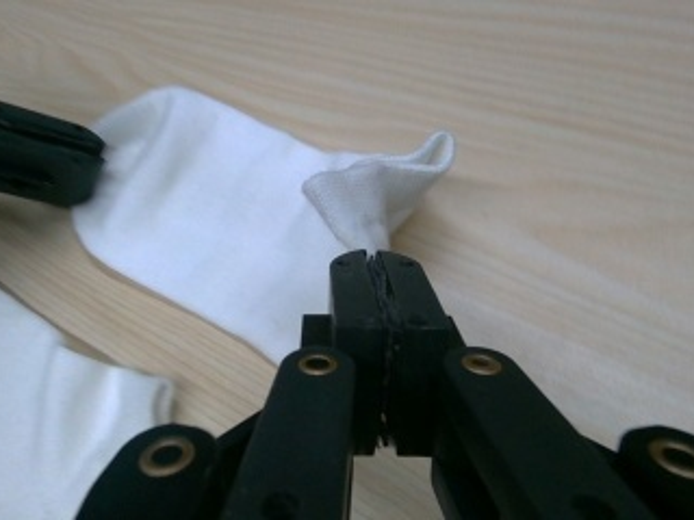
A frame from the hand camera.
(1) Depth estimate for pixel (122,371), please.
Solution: 0.149 m
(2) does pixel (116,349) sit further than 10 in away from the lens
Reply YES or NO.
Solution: NO
